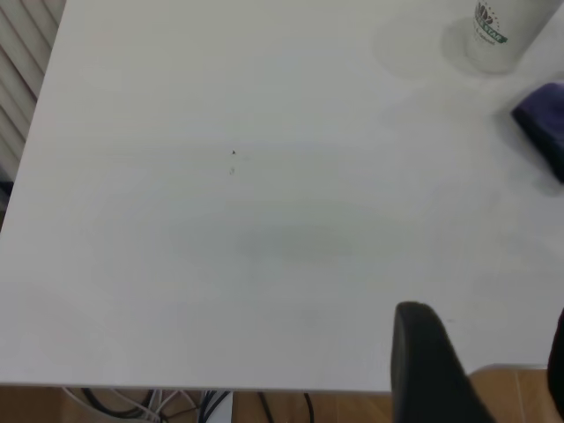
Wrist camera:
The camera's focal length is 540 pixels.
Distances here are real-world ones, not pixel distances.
* **point-to-point distance the point at (248, 227)–the point at (184, 363):** 0.139 m
* **the point at (248, 227) distance to camera:** 0.529 m
* **real distance the point at (51, 330) to the point at (440, 81):** 0.466 m
* **the point at (184, 363) depth estimate:** 0.479 m
* **camera depth of the point at (395, 54):** 0.609 m
* **depth to the point at (1, 251):** 0.527 m
* **the point at (1, 251) to the point at (149, 216) dist:** 0.144 m
* **distance camera to the point at (149, 216):** 0.537 m
